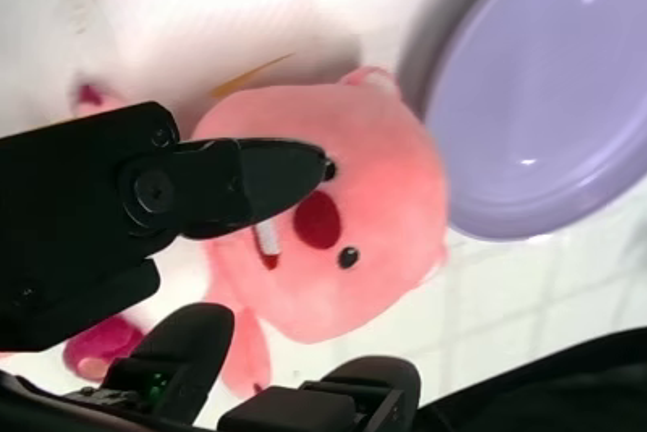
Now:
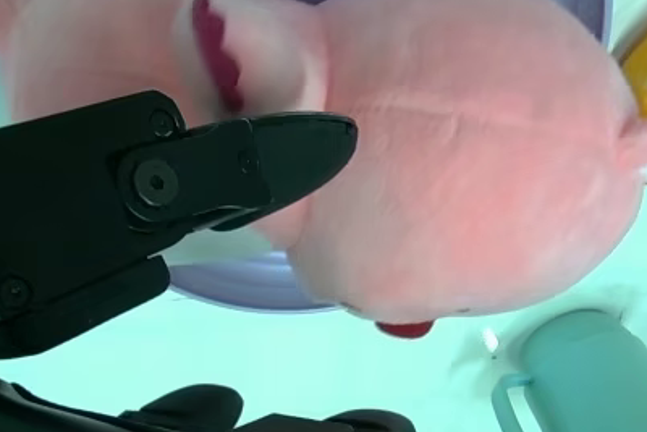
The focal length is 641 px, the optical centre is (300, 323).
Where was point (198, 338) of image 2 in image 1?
[456, 272]
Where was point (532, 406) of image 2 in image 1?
out of view
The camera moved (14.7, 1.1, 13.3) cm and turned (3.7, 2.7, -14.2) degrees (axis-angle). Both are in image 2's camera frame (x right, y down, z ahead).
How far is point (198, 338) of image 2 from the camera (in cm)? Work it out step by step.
In image 1: (456, 272)
Lens distortion: small
Without the rotation = (456, 272) rotated by (-3.7, -2.7, 14.2) degrees = (427, 349)
Shift in x = 427 − 198 = 229 px
Pixels from centre = 427 − 300 = 127 px
Depth = (focal length × move right − pixels from centre × move ahead) / shift = (641 × 14.7 − 127 × 13.3) / 229 = (9422.7 − 1689.1) / 229 = 7733.6 / 229 = 33.8 cm
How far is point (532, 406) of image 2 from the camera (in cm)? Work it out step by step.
In image 1: out of view, so can't triangulate
Depth ≈ 36.8 cm
